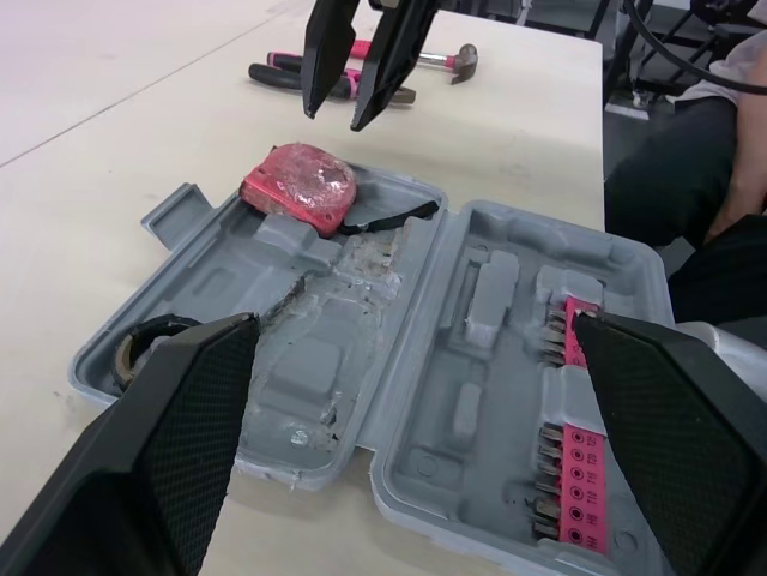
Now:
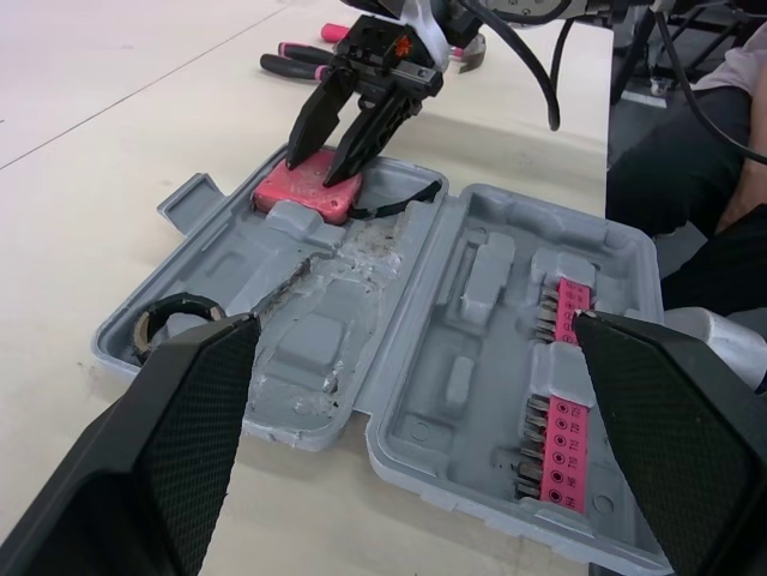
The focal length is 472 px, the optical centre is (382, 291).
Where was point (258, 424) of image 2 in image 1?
[253, 463]
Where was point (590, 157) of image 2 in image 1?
[587, 168]
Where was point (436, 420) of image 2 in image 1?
[444, 453]
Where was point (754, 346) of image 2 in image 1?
[759, 361]
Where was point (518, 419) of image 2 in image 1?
[530, 450]
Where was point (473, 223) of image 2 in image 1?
[474, 241]
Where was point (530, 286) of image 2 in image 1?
[536, 305]
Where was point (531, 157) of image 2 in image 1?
[528, 170]
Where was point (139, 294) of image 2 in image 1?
[121, 316]
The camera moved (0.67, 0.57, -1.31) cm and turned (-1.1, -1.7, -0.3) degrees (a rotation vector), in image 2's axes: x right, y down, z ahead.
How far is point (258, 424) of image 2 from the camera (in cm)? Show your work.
Match in image 1: (253, 463)
Lens distortion: small
Without the rotation = (253, 463) rotated by (1.1, 1.7, 0.3) degrees = (268, 451)
Disparity in y = 451 − 424 = 27 px
Pixels from centre = 451 − 291 = 160 px
Depth = (focal length × move down − pixels from centre × move ahead) ÷ disparity = (472 × 0.57 − 160 × (-1.31)) ÷ 27 = (269.04 − (-209.6)) ÷ 27 = 478.64 ÷ 27 = 17.7 cm
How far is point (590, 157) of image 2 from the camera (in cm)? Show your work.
Match in image 1: (587, 168)
Lens distortion: small
Without the rotation = (587, 168) rotated by (1.1, 1.7, 0.3) degrees = (606, 158)
Disparity in x = 606 − 590 = 16 px
Pixels from centre = 606 − 382 = 224 px
Depth = (focal length × move right − pixels from centre × move ahead) ÷ disparity = (472 × 0.67 − 224 × (-1.31)) ÷ 16 = (316.24 − (-293.44)) ÷ 16 = 609.68 ÷ 16 = 38.1 cm
